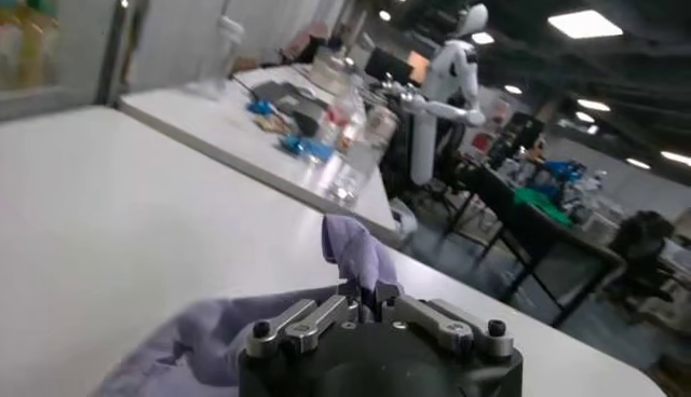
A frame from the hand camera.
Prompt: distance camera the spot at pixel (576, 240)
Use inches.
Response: About 86.7 in.

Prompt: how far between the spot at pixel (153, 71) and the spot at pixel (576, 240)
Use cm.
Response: About 286.0 cm.

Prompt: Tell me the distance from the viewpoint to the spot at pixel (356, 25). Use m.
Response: About 5.788 m.

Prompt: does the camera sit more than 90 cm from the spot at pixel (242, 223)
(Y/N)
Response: N.

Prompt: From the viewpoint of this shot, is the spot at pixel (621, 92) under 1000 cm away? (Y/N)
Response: Y.

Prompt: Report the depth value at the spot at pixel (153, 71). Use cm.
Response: About 224.1 cm.

